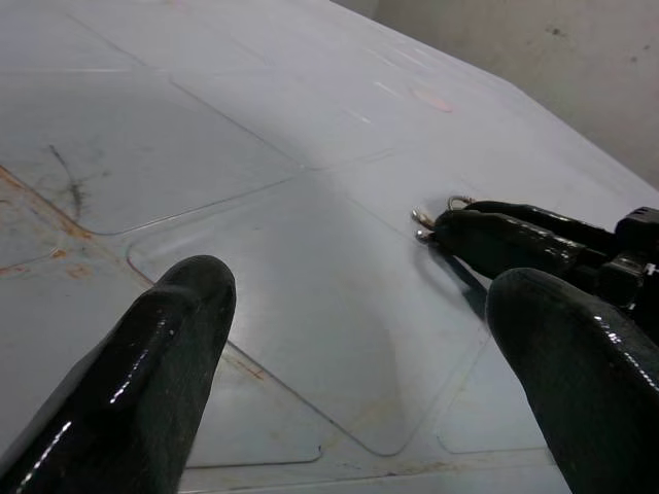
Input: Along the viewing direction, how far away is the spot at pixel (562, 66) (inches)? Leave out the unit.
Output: 35.1
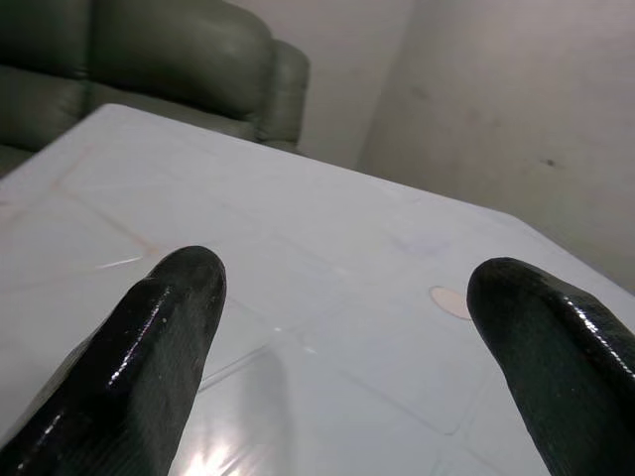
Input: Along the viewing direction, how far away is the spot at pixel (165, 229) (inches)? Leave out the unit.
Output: 12.7
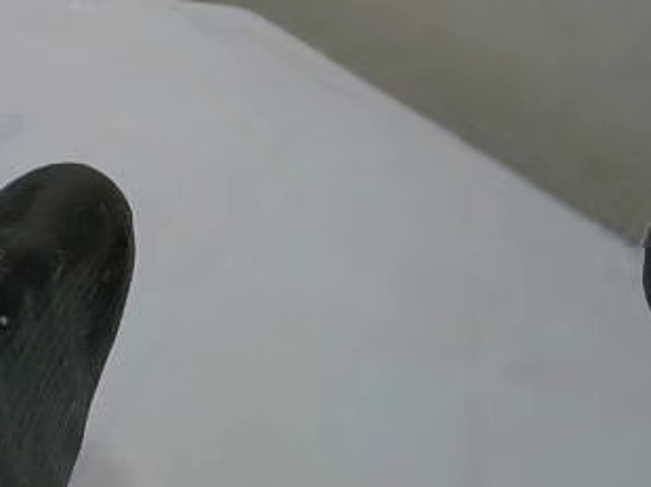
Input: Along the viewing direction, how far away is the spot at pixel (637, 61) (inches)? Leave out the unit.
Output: 30.9
